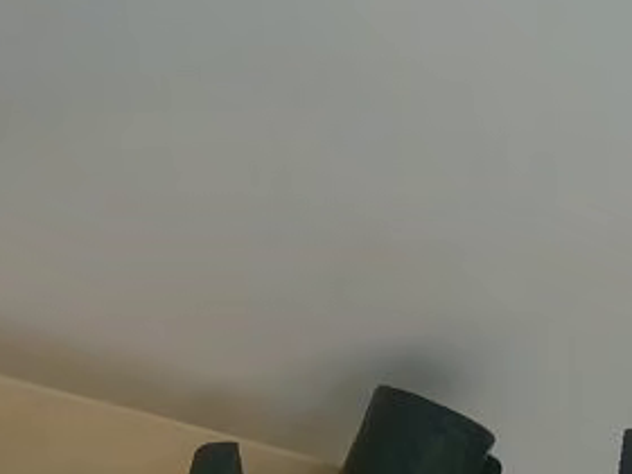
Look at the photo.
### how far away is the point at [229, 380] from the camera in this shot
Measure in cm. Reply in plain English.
The camera is separated from the point at [229, 380] by 32.8 centimetres.

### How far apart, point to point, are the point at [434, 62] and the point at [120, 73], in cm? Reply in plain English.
The point at [434, 62] and the point at [120, 73] are 8.3 centimetres apart.

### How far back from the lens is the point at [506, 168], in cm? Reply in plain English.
From the viewpoint of this photo, the point at [506, 168] is 25.5 centimetres away.

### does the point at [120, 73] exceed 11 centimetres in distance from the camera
yes

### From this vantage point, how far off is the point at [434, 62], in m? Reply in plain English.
Relative to the camera, the point at [434, 62] sits at a depth of 0.235 metres.

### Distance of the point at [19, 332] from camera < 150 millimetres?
no

